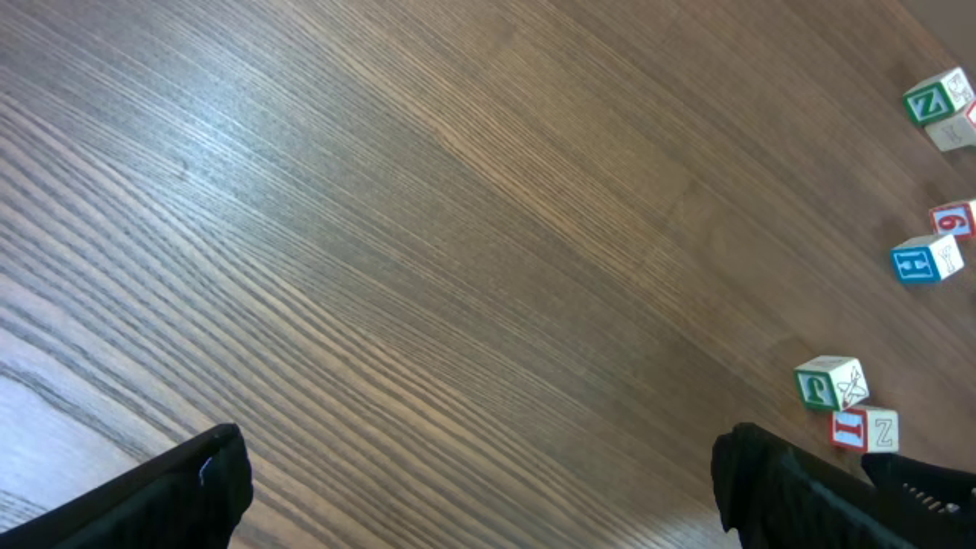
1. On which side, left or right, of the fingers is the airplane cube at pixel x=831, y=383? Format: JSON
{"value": "right"}
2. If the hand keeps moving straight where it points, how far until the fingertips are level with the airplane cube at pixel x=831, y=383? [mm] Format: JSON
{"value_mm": 205}
